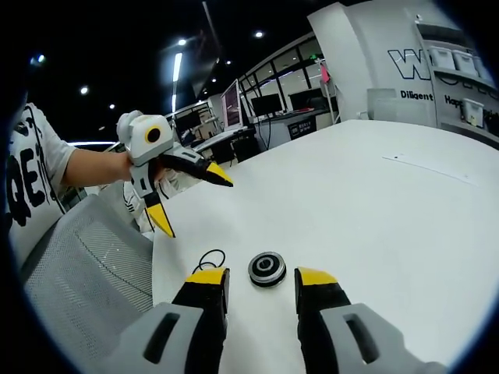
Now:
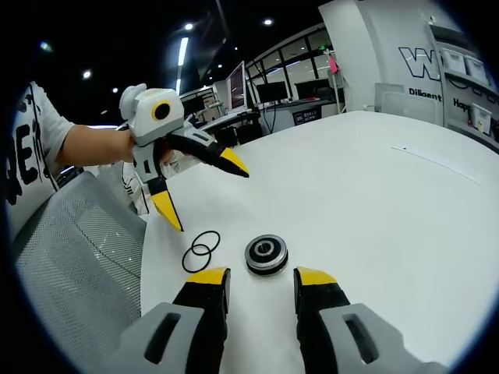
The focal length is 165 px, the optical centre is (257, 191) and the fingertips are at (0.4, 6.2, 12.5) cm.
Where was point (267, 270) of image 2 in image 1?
[268, 283]
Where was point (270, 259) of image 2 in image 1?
[271, 273]
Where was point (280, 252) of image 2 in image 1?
[279, 266]
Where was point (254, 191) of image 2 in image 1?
[252, 208]
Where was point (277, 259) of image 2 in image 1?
[276, 273]
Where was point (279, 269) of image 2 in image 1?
[279, 281]
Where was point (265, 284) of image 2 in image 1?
[267, 295]
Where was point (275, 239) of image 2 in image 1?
[274, 256]
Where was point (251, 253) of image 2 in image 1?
[254, 269]
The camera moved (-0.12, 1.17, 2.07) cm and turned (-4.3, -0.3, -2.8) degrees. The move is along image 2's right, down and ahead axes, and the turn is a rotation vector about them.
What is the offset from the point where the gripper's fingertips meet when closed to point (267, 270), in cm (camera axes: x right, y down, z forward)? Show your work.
In image 1: (268, 283)
Lens distortion: too large to triangulate
Estimated depth: about 13.9 cm
Right of the camera: about 0.9 cm
Down from the camera: about 7.3 cm
Offset = (right, down, depth) - fingertips = (0.9, 7.3, 13.9) - (0.4, 6.2, 12.5) = (0.5, 1.1, 1.4) cm
Would the fingertips close on that exact spot? maybe
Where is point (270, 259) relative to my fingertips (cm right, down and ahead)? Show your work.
In image 1: (271, 273)
Lens distortion: small
Corrected for the turn = (271, 273) rotated by (4.3, 0.3, 2.8) degrees = (268, 259)
Shift in x = 268 - 270 = -2 px, too small to triangulate
Estimated depth: about 14.2 cm
Right of the camera: about 1.2 cm
Down from the camera: about 6.3 cm
Offset = (right, down, depth) - fingertips = (1.2, 6.3, 14.2) - (0.4, 6.2, 12.5) = (0.8, 0.1, 1.7) cm
Would the fingertips close on that exact spot? no
